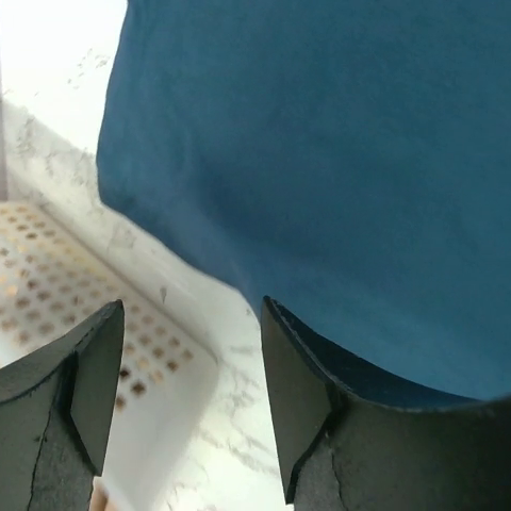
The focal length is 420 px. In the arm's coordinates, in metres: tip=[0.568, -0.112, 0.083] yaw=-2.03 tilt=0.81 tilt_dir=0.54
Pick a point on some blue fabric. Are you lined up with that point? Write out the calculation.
Blue fabric: at (325, 151)
Going straight down, the gripper lands at: (281, 250)
Error right in the picture ≈ 0.015 m
Error up in the picture ≈ 0.048 m
Picture right, in the arm's axes = (cos(yaw), sin(yaw)) = (cos(-2.03), sin(-2.03)) = (-0.443, -0.896)
Picture up, in the arm's axes = (-sin(yaw), cos(yaw)) = (0.896, -0.443)
Move = error right × picture right + error up × picture up = 0.015 × (-0.443, -0.896) + 0.048 × (0.896, -0.443) = (0.036, -0.035) m
New position = tip + move = (0.568, -0.112) + (0.036, -0.035) = (0.604, -0.147) m
Length of the move = √(0.036² + (-0.035)²) = 0.050 m
Lined up (within 0.02 m)? 0.050 ≥ 0.02, so no
